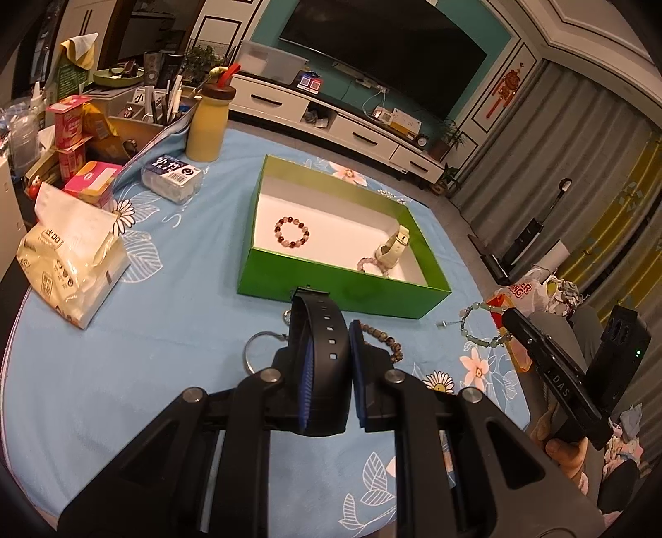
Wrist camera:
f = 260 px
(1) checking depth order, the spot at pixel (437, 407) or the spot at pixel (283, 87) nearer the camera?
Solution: the spot at pixel (437, 407)
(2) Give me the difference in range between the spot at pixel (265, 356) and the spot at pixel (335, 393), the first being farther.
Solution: 5.6 inches
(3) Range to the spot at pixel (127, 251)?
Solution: 8.6 inches
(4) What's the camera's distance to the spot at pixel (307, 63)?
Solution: 61.5 inches
